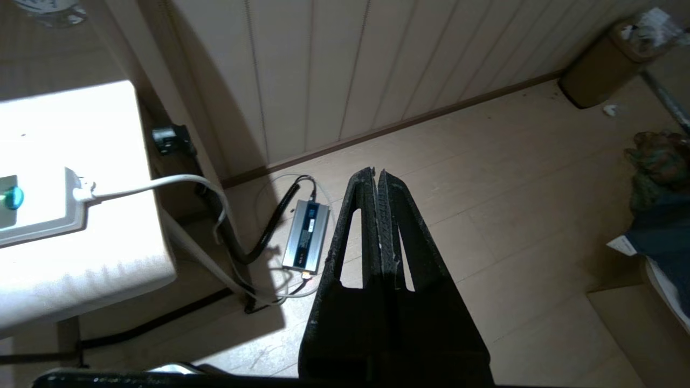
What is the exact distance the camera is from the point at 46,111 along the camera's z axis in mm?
382
